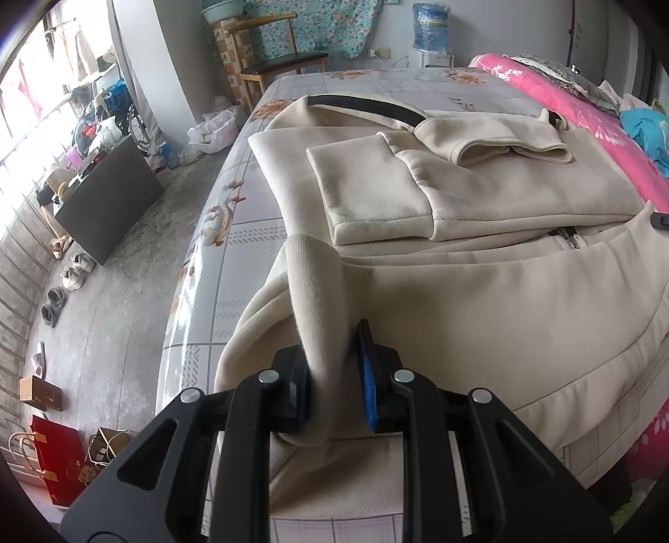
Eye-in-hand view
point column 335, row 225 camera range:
0.151 m
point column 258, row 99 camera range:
1.351 m
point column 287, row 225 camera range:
0.164 m
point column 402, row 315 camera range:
0.126 m
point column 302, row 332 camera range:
0.093 m
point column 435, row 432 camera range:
0.053 m
